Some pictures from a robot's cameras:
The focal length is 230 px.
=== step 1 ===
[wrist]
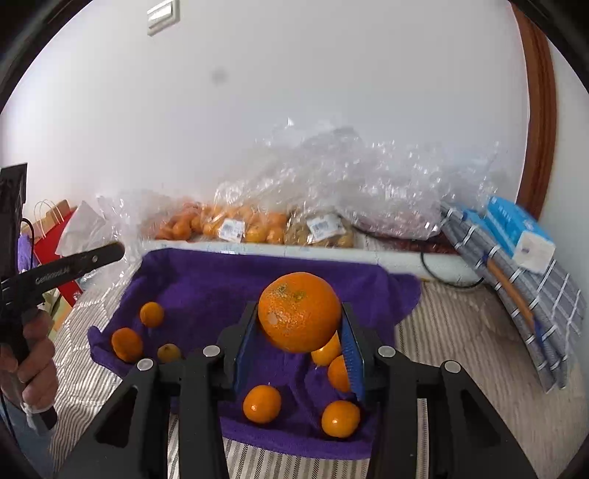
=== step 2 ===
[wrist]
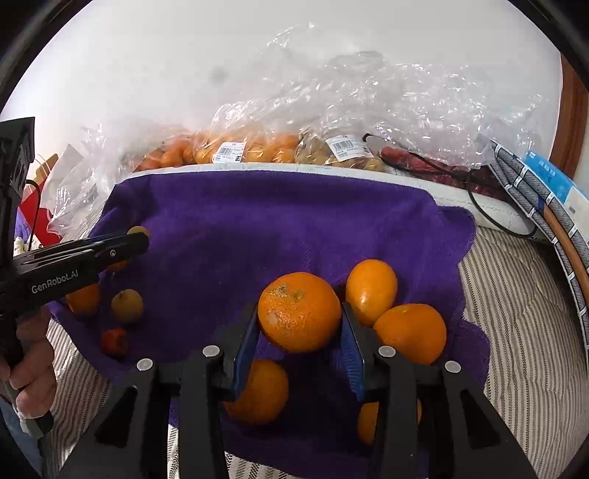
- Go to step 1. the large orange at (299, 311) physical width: 3.8 centimeters
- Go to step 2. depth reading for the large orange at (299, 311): 9.5 centimeters
